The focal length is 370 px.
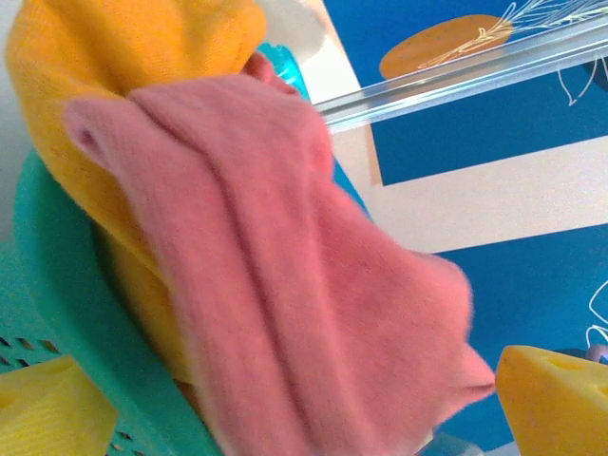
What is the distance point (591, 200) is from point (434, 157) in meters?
0.204

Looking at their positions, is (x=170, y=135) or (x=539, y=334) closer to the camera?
(x=170, y=135)

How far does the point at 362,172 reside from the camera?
56.2cm

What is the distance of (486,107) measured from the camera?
0.515 metres

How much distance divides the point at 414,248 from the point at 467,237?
0.242 feet

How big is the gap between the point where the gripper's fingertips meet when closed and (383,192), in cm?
48.2

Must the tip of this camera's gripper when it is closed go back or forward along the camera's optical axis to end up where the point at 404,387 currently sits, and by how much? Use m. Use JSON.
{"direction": "back", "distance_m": 0.026}

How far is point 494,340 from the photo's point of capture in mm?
507

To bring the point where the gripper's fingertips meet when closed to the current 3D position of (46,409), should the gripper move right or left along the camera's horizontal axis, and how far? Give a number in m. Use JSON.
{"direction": "left", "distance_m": 0.049}

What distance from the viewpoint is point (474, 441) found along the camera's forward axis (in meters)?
0.508

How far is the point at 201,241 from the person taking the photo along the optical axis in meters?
0.062

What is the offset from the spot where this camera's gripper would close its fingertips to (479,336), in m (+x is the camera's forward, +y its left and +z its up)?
(0.419, -0.240, -0.116)

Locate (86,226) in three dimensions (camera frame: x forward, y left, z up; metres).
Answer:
(0.075, 0.044, 0.000)

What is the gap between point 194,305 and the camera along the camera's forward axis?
6.2cm

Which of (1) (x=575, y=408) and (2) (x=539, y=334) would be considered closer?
(1) (x=575, y=408)

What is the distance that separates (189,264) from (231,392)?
0.023 meters

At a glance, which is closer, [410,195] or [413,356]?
[413,356]

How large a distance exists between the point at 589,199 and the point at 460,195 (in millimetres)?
157

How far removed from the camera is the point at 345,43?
1.314 ft

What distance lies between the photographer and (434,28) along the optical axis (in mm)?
400

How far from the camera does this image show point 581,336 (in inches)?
18.86

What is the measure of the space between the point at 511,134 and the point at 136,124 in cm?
55.2

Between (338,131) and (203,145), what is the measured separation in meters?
0.526

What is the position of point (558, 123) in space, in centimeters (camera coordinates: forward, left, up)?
(49.0, -33.6, 13.8)

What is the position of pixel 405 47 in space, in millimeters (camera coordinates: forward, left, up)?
(430, -117, 209)
